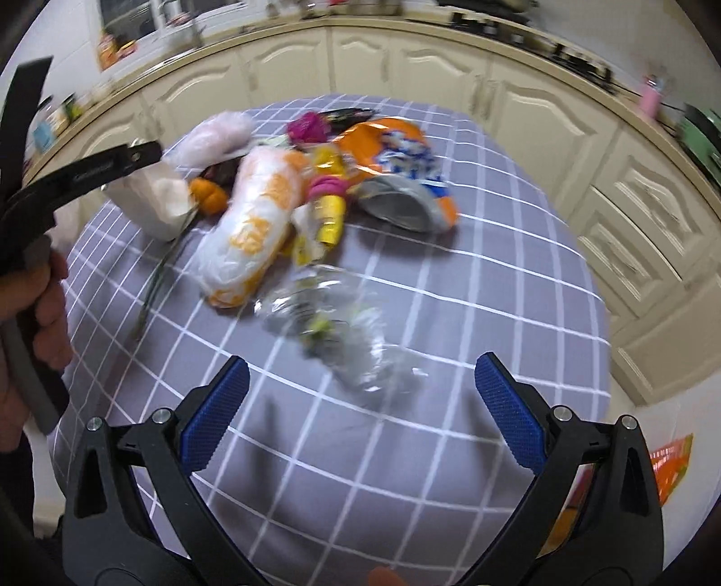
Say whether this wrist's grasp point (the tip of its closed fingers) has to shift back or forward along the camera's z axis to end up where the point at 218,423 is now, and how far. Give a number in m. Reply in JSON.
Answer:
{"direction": "back", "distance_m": 0.056}

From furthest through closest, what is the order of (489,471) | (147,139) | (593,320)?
(147,139), (593,320), (489,471)

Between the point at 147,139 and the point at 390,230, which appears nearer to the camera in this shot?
the point at 390,230

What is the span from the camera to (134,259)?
0.188 meters

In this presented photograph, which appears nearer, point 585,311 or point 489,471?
point 489,471

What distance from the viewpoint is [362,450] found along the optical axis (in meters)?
0.117

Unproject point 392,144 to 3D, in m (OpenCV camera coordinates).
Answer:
(0.021, -0.097, 0.186)

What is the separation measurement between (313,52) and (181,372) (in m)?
1.357

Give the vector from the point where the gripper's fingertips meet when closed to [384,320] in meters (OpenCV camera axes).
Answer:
(0.011, -0.013, 0.027)

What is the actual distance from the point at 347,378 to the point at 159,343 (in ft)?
0.425

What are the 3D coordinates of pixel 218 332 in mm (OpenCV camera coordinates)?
(-89, 33, 153)

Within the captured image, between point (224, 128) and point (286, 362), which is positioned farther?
point (224, 128)

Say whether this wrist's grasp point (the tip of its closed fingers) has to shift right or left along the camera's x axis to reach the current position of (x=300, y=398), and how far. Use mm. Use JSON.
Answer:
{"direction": "left", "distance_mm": 33}

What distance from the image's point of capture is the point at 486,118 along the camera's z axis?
2.269 feet

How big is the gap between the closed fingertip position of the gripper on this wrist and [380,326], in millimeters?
29

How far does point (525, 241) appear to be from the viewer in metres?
0.186

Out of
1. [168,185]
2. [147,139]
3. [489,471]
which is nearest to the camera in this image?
[489,471]

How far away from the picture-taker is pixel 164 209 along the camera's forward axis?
0.169 meters

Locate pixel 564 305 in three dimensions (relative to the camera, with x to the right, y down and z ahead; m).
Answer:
(0.139, 0.019, 0.155)

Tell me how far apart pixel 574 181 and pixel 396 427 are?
80.0cm

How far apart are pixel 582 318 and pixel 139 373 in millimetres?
305

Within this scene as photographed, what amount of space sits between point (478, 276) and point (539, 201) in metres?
0.120

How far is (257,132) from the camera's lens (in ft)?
0.957

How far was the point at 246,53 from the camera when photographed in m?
0.775

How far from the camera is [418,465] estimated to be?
111mm

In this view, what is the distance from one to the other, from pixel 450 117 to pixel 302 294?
0.295 metres

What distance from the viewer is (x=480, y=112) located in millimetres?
694
